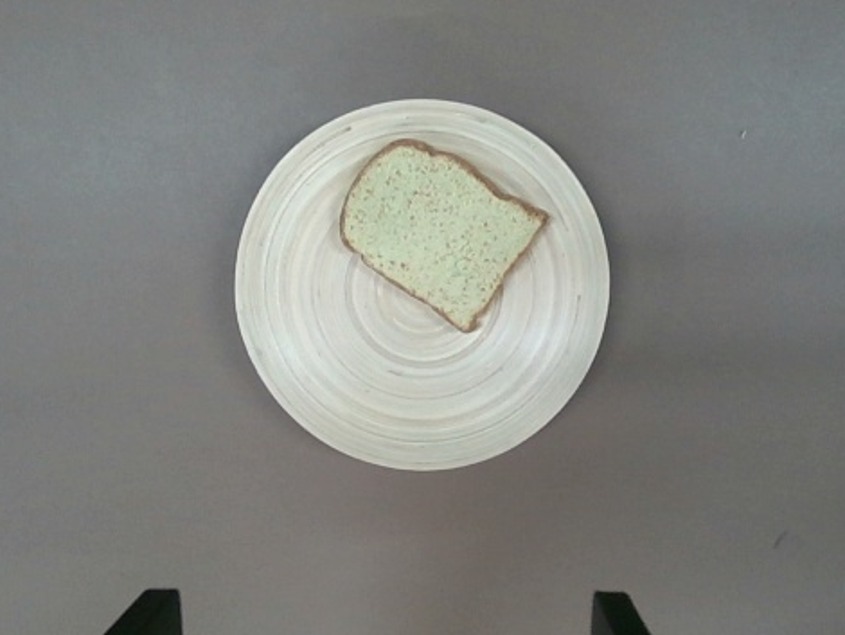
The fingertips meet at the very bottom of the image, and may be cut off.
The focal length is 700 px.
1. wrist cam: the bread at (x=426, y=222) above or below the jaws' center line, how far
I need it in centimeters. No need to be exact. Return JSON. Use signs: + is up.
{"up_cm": 14}
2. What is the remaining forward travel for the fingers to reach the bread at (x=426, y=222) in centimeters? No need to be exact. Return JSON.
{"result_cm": 40}
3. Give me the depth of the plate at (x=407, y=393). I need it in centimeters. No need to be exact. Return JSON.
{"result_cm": 61}
